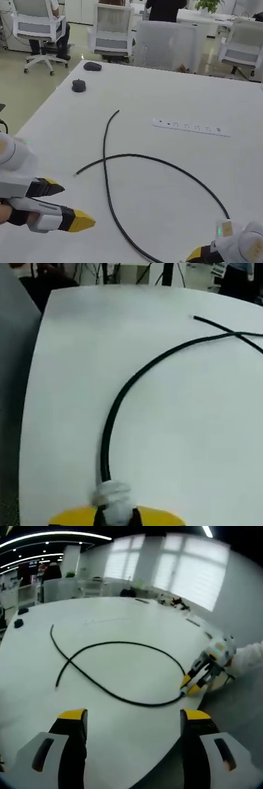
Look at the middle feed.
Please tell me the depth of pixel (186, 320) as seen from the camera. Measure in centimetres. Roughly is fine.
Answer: roughly 34 centimetres
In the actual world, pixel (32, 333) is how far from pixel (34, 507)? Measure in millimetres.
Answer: roughly 267 millimetres
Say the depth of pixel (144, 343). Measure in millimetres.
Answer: roughly 259 millimetres
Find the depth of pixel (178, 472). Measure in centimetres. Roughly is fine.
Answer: roughly 14 centimetres
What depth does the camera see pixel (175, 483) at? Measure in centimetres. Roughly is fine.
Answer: roughly 13 centimetres
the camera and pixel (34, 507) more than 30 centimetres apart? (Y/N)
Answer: N
